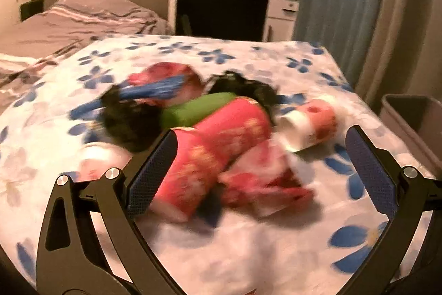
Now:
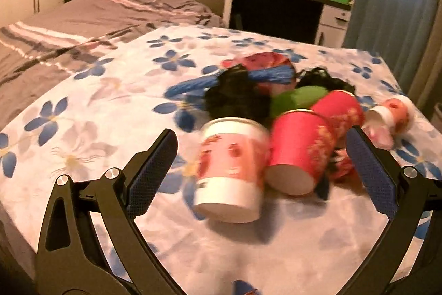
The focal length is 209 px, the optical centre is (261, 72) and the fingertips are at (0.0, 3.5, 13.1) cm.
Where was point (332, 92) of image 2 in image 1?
[234, 100]
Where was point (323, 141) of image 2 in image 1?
[196, 165]
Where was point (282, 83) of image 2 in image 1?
[162, 98]
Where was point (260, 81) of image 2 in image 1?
[140, 97]
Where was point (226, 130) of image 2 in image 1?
[90, 155]
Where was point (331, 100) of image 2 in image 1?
[227, 111]
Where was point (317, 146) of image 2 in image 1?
[185, 172]
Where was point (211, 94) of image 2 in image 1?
[104, 114]
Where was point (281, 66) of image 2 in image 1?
[173, 77]
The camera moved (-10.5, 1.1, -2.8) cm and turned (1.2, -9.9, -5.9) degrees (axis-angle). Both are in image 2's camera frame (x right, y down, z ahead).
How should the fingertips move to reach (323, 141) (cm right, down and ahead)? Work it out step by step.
In image 1: (196, 165)
Lens distortion: too large to triangulate
Depth by eye ≈ 21.1 cm
Right of the camera ≈ 6.7 cm
Down from the camera ≈ 7.5 cm
From the fingertips = (right, down, depth) - fingertips = (6.7, 7.5, 21.1) - (0.0, 3.5, 13.1) = (6.7, 4.0, 8.0) cm
If I closed now, would that point be between the fingertips? no
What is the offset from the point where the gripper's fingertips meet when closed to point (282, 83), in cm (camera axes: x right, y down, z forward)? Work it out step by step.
In image 1: (162, 98)
Lens distortion: too large to triangulate
Depth by eye ≈ 27.3 cm
Right of the camera = (x - centre x) * depth / focal length = (282 - 261) * 27.3 / 209 = 2.7 cm
Down from the camera = (y - centre y) * depth / focal length = (83 - 72) * 27.3 / 209 = 1.4 cm
From the fingertips = (right, down, depth) - fingertips = (2.7, 1.4, 27.3) - (0.0, 3.5, 13.1) = (2.7, -2.1, 14.2) cm
If I closed now, would that point be between the fingertips? no
